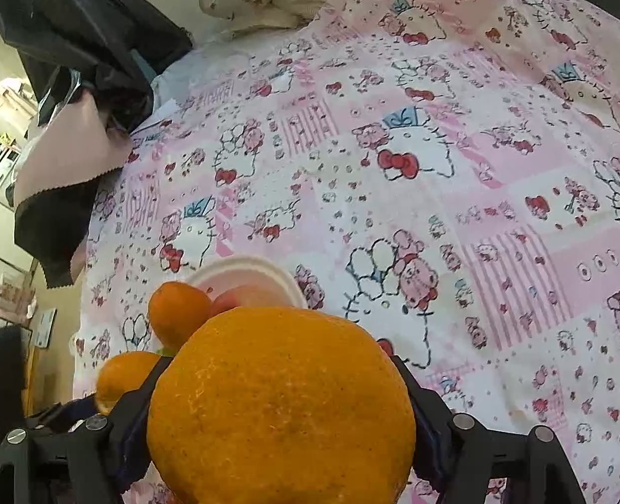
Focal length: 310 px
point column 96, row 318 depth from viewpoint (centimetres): 41.0
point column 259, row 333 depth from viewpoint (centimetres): 8.1
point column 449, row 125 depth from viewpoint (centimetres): 34.4
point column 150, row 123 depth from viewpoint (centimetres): 69.2
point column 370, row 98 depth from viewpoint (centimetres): 42.2
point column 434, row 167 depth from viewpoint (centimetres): 32.1
